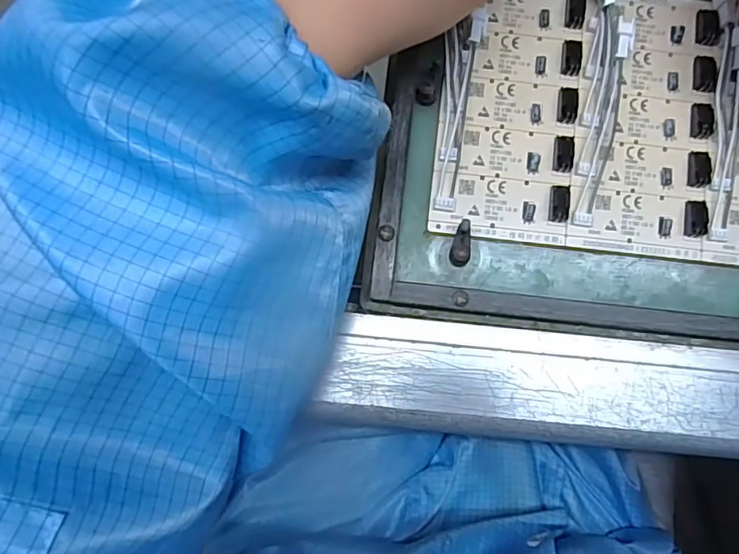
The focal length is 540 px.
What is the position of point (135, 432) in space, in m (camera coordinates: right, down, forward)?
(-0.082, 0.056, 0.209)

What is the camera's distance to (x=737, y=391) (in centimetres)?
22.3

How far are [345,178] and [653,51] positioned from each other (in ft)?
0.542

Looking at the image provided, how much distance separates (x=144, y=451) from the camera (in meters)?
0.211

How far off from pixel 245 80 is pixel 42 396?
0.396 feet

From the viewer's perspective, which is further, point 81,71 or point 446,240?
point 446,240

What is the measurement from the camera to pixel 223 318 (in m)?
0.192

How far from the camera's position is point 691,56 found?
0.247m

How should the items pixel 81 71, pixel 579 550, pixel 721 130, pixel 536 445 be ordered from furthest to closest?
pixel 536 445 → pixel 579 550 → pixel 721 130 → pixel 81 71

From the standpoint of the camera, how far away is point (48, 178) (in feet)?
0.616

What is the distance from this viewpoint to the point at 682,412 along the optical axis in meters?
0.224

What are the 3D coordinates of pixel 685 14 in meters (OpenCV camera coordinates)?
(0.156, -0.130, 0.249)

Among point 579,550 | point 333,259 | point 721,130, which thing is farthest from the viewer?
point 579,550

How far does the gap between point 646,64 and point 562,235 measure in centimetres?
9.6

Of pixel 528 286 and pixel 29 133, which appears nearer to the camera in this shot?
pixel 29 133

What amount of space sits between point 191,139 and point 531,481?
14.85 inches

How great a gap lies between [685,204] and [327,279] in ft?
0.567

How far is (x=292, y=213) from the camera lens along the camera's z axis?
190 mm

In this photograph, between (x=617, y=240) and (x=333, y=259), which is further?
(x=617, y=240)

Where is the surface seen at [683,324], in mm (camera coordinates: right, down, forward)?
(143, 21, 228)

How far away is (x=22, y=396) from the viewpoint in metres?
0.189

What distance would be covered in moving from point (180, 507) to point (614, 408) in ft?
0.590

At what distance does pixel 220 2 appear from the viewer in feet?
0.524
